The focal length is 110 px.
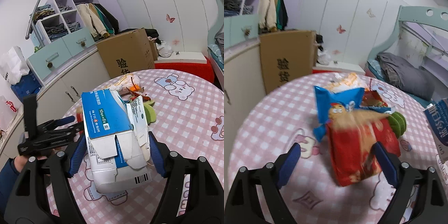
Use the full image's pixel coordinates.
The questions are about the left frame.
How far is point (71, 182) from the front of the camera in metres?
0.19

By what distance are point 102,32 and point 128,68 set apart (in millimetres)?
536

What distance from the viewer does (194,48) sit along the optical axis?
0.90 metres

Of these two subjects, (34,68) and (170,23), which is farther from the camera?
(170,23)

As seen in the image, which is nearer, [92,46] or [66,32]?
[66,32]

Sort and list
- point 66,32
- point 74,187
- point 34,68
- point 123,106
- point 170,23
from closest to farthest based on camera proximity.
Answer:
point 123,106, point 74,187, point 34,68, point 66,32, point 170,23

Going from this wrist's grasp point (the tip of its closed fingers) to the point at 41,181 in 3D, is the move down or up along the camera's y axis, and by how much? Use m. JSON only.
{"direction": "down", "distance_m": 0.022}

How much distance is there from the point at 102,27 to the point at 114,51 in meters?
0.39

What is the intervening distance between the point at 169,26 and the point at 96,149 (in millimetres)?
1567

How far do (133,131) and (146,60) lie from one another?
3.118 feet

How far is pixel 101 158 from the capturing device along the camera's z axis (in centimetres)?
8.9

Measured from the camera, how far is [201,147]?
0.432 feet

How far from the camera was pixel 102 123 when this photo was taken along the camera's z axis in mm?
102

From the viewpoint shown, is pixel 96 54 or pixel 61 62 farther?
pixel 96 54

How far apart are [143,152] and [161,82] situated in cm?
26.7

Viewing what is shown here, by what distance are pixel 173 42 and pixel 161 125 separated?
145.7cm

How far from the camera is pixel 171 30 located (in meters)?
0.90

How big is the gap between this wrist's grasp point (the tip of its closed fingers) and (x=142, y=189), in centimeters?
10.7

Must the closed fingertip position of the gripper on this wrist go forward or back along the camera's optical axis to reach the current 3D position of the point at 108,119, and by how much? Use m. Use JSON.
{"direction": "back", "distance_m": 0.025}

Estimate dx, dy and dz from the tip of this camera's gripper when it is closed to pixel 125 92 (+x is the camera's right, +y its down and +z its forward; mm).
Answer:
(33, -86, 179)

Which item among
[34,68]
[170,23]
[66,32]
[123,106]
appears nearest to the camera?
[123,106]

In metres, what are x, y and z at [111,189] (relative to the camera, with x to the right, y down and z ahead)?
(-0.001, 0.071, 0.078)

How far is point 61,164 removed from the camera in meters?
0.07

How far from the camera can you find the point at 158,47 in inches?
40.72

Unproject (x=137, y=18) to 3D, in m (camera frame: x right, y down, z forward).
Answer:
(0.332, -1.265, 0.984)

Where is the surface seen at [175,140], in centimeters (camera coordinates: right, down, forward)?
(11.8, 5.6, 16.7)

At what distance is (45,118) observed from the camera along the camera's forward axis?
698 millimetres
